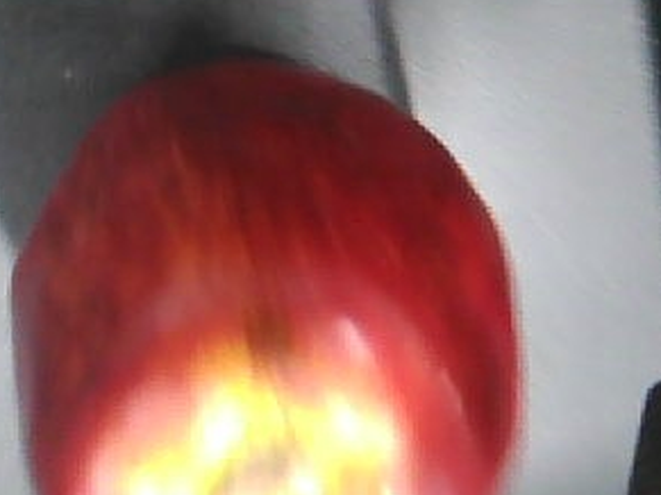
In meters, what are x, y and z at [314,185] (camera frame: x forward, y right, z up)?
(0.139, -0.002, 0.008)

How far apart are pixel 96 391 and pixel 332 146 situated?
0.139 ft

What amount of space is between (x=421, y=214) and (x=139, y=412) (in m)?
0.042

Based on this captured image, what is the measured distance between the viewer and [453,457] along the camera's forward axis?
139 mm

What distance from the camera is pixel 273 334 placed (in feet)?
0.428

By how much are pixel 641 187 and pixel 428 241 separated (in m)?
0.078

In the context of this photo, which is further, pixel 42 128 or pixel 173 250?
pixel 42 128

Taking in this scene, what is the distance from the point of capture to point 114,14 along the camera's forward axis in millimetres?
187

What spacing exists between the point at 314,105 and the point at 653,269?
0.293ft

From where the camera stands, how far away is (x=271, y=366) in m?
0.131

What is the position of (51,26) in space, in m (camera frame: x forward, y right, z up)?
(0.187, -0.047, 0.037)

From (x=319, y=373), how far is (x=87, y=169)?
4.7 cm

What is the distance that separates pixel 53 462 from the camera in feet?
0.442

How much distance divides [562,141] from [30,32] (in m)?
0.094

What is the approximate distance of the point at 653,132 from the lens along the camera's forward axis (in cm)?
20.2

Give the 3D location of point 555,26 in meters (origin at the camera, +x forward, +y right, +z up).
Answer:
(0.193, 0.038, 0.038)

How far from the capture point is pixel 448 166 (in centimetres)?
15.4

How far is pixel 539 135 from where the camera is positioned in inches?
7.89

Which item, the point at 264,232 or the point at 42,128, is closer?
the point at 264,232

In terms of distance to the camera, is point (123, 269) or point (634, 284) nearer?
point (123, 269)

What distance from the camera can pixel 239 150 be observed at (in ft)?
0.466
